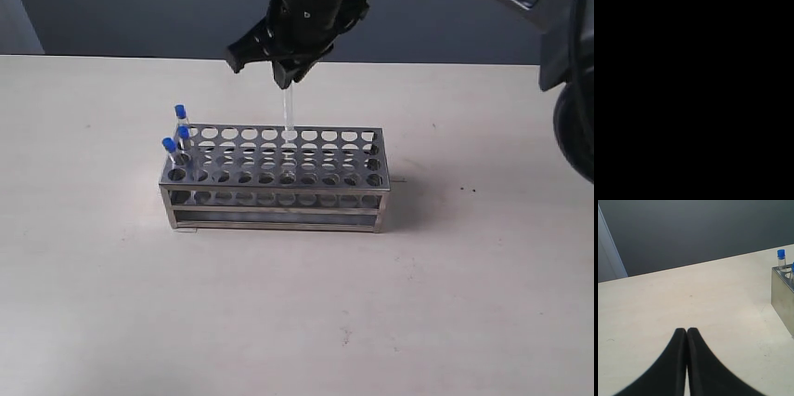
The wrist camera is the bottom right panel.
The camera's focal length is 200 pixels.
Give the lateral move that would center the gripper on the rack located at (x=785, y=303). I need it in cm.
Approximately 18.0cm to the right.

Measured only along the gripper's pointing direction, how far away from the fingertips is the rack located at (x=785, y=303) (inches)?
Estimated 9.1in.

